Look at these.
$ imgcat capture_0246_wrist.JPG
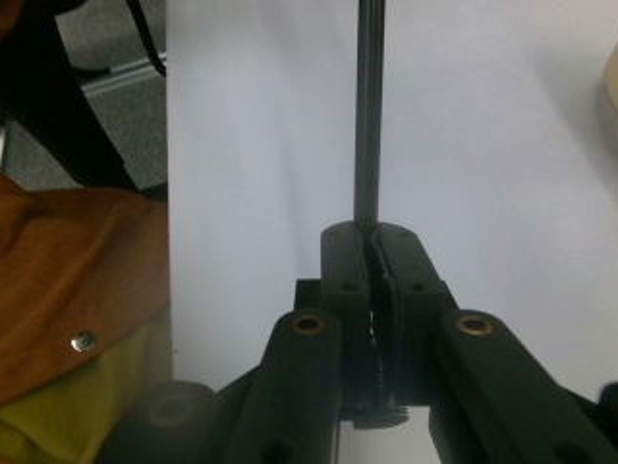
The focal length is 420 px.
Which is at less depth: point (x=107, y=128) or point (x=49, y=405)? Point (x=49, y=405).
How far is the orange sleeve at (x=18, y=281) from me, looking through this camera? About 305 millimeters.
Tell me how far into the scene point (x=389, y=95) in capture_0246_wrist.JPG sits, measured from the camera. About 271 millimeters.
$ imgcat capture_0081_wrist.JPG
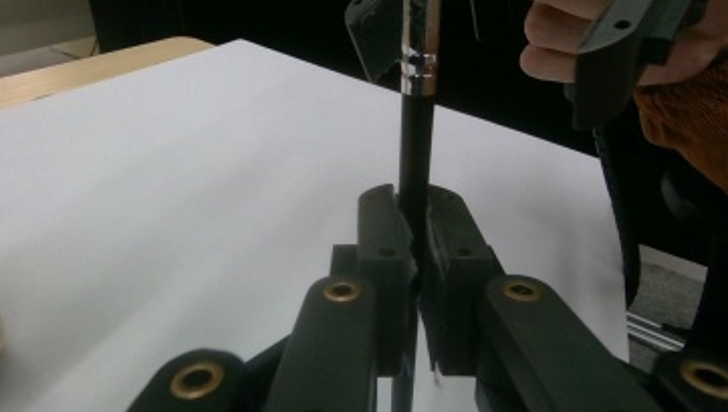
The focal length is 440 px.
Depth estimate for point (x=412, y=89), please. About 83 millimeters.
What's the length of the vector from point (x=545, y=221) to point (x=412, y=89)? About 315 millimeters.
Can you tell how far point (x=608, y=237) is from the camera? About 359 millimeters.
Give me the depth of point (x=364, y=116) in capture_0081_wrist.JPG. About 460 millimeters.
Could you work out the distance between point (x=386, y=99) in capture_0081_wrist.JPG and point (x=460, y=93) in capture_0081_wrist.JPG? About 554 millimeters.
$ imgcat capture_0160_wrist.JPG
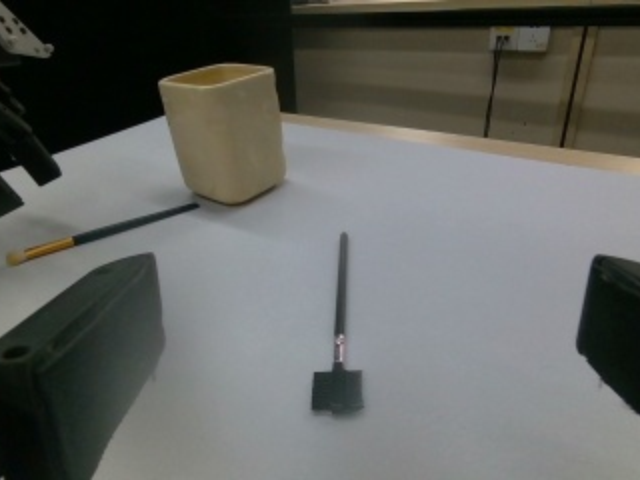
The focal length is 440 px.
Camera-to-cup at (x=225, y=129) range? About 362 millimeters.
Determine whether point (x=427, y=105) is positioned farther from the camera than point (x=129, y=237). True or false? True.
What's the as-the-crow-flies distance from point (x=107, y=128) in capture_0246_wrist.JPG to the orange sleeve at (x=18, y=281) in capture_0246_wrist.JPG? About 1018 millimeters.
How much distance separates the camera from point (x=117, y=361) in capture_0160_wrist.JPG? About 71 millimeters.
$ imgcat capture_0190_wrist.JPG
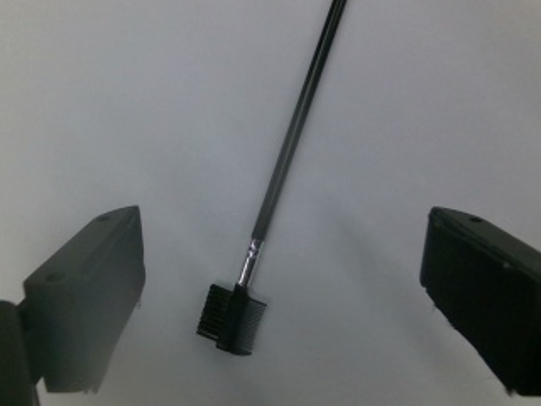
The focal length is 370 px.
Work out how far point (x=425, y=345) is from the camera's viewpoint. About 151 millimeters.
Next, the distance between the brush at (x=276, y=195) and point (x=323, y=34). About 68 millimeters.
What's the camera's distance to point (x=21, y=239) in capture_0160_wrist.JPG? About 387 millimeters.
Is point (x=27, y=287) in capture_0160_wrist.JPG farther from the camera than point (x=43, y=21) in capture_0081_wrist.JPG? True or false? False.
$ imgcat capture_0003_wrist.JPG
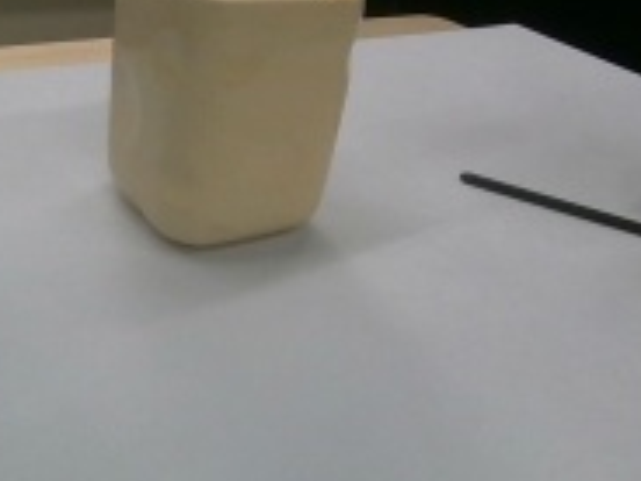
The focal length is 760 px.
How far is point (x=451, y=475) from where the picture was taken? About 242 millimeters.
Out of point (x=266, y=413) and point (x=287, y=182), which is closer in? Point (x=266, y=413).
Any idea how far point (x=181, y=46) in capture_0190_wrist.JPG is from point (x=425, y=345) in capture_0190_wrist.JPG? About 160 millimeters.
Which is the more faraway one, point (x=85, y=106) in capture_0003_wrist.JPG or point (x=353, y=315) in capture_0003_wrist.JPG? Point (x=85, y=106) in capture_0003_wrist.JPG.
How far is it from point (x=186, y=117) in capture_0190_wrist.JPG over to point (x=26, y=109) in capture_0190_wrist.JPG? About 77 millimeters.
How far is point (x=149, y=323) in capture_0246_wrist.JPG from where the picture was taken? About 313 millimeters.
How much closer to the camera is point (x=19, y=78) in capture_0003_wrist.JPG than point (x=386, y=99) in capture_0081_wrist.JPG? 69 millimeters.
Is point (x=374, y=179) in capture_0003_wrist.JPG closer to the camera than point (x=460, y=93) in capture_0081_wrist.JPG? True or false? True.
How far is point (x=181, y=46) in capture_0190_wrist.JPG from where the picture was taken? About 156 millimeters.
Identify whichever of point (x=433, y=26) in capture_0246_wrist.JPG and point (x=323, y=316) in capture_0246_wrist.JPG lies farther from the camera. Point (x=433, y=26) in capture_0246_wrist.JPG.
